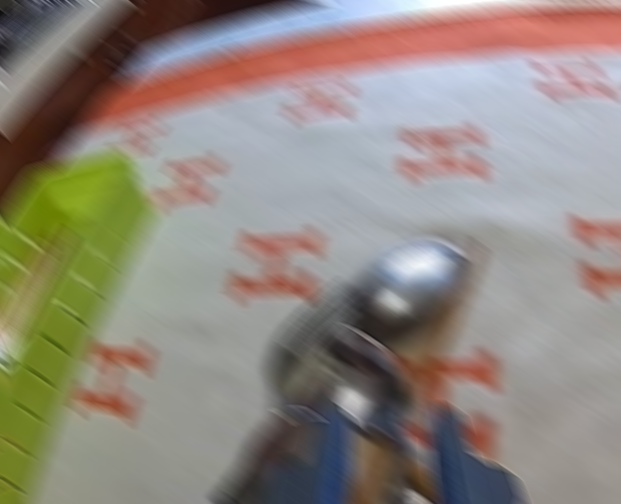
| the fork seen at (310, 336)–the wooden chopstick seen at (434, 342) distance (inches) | 2.1 |
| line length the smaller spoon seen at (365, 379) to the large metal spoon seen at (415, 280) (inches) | 2.2 |
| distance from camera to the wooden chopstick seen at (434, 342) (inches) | 8.2 |
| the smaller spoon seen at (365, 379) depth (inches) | 7.7 |
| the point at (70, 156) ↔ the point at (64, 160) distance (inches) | 0.4 |
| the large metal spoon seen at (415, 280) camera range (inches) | 9.0 |
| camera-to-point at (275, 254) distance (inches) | 10.9 |
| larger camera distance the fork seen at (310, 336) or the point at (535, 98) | point at (535, 98) |
